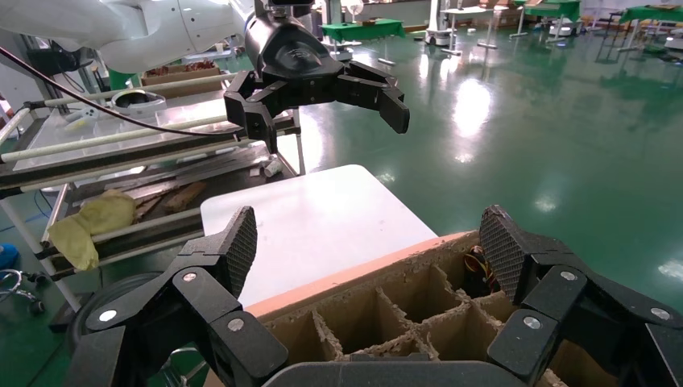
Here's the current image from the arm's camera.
- Camera-wise, the surface at x=399, y=222 or the surface at x=399, y=321, which is closer?
- the surface at x=399, y=321
- What's the spatial distance between the surface at x=348, y=199 and the surface at x=397, y=270?
- 63.2 cm
- I'd like to know how much farther the surface at x=395, y=223 is than the surface at x=397, y=270 from where the camera is.
- 51.0 cm
- What is the Euclidean distance between the surface at x=395, y=223 and the surface at x=386, y=312?
- 55.6 cm
- Camera distance of the surface at x=348, y=199?
- 111.7 cm
- Give me the direct distance from the surface at x=399, y=321 to the surface at x=399, y=222.
- 58.8 cm
- What distance is the surface at x=386, y=312 from the camera at?
- 46.2 cm
